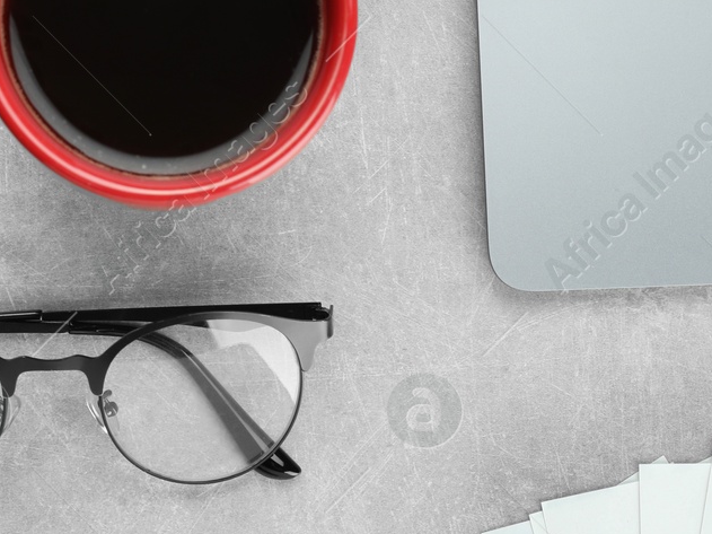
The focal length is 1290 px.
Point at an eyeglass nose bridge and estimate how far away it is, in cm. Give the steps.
Pixel: (52, 366)
Edges: (0, 371), (105, 368)
Size in the image = sqrt((105 - 0)**2 + (371 - 368)**2) = 105 px
True size ~ 2.8 cm
Distance from the camera = focal length * true size / size in the image = 1290 * 2.8 / 105 = 34.4 cm
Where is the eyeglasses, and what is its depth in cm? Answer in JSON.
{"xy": [135, 390], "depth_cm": 34.1}
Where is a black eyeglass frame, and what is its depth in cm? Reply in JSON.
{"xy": [94, 368], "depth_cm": 33.9}
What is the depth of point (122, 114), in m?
0.299
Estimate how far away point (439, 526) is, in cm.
34.6
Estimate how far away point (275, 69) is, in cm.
30.0
